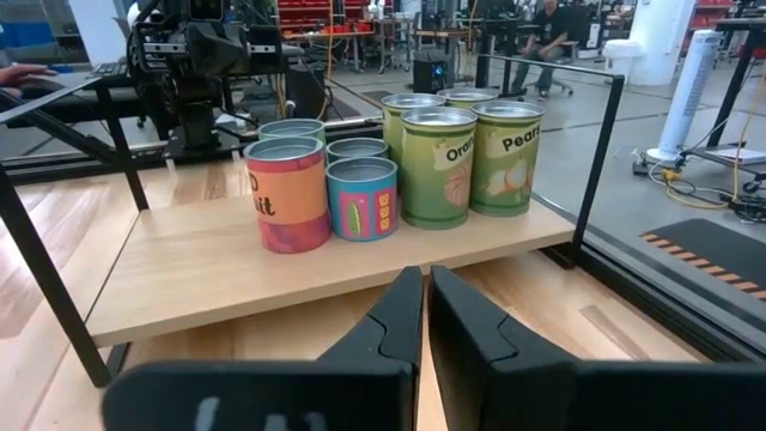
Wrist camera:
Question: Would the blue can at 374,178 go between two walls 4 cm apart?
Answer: No

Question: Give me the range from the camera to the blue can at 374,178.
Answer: 33.0 cm

